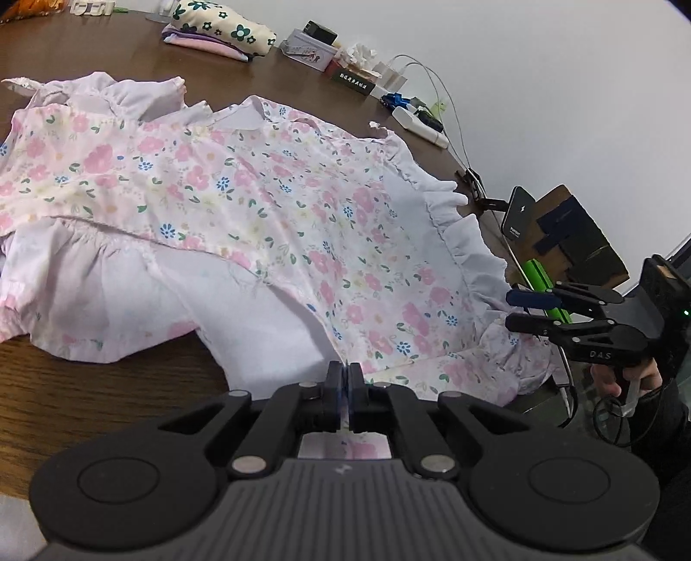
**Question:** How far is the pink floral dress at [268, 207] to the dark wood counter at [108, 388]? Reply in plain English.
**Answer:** Straight-line distance, the pink floral dress at [268, 207] to the dark wood counter at [108, 388]: 0.15 m.

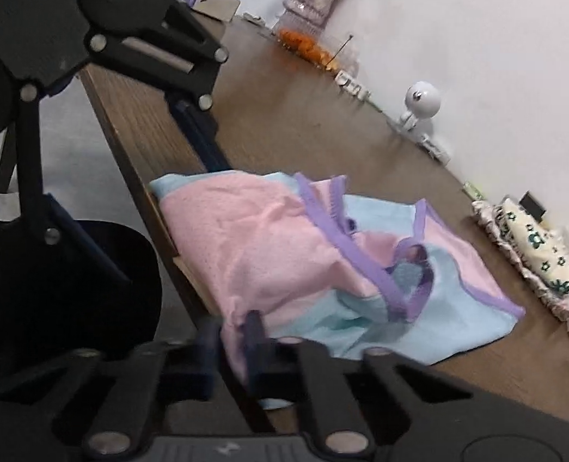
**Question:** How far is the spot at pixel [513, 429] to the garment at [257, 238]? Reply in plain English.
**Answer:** Straight-line distance, the spot at pixel [513, 429] to the garment at [257, 238]: 0.14 m.

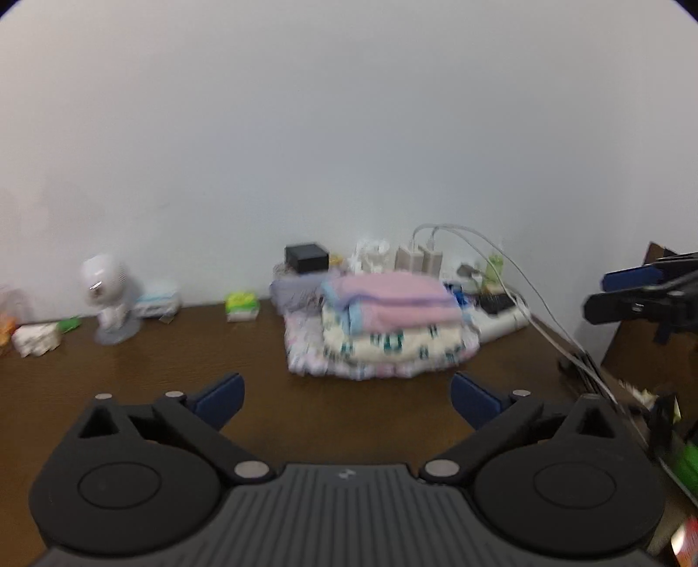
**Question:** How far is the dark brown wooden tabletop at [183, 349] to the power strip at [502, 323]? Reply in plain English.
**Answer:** Straight-line distance, the dark brown wooden tabletop at [183, 349] to the power strip at [502, 323]: 0.45 m.

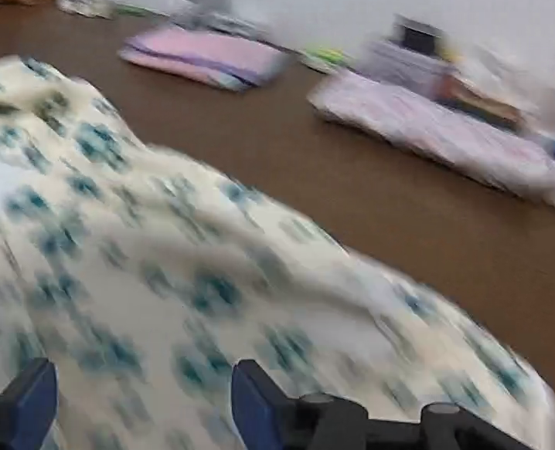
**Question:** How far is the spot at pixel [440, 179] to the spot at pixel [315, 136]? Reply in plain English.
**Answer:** Straight-line distance, the spot at pixel [440, 179] to the spot at pixel [315, 136]: 0.12 m.

